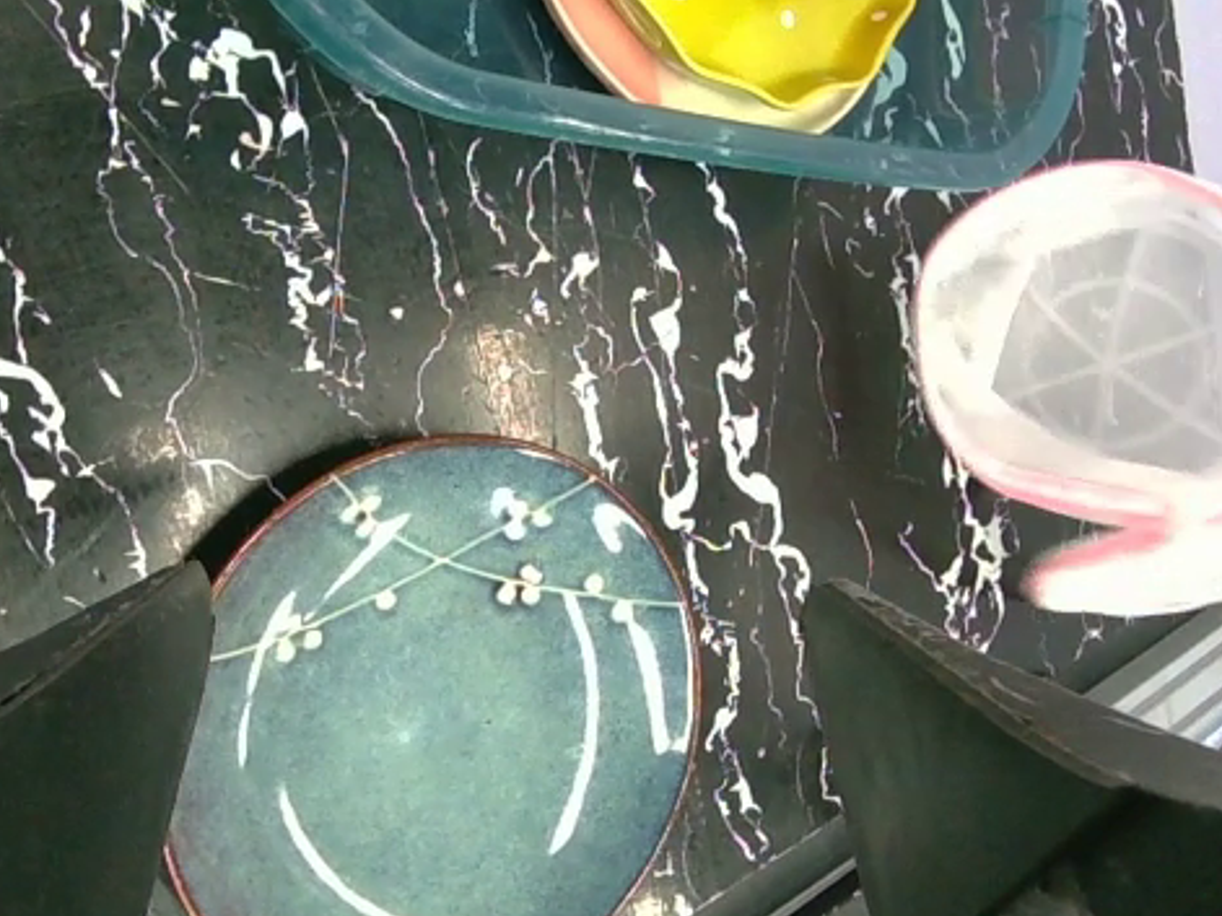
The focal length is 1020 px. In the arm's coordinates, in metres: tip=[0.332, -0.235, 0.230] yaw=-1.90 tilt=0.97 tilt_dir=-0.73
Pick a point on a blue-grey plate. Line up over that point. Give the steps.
Blue-grey plate: pixel (437, 761)
Spot straight below the gripper: (192, 516)
Error right in the picture ≈ 0.087 m
Error up in the picture ≈ -0.092 m
Picture right, in the arm's axes = (cos(yaw), sin(yaw)) = (cos(-1.90), sin(-1.90)) = (-0.323, -0.946)
Picture up, in the arm's axes = (-sin(yaw), cos(yaw)) = (0.946, -0.323)
Move = error right × picture right + error up × picture up = 0.087 × (-0.323, -0.946) + (-0.092) × (0.946, -0.323) = (-0.115, -0.053) m
New position = tip + move = (0.332, -0.235) + (-0.115, -0.053) = (0.217, -0.288) m
Length of the move = √((-0.115)² + (-0.053)²) = 0.127 m
Lined up to begin with (within 0.02 m)? 0.127 ≥ 0.02, so no
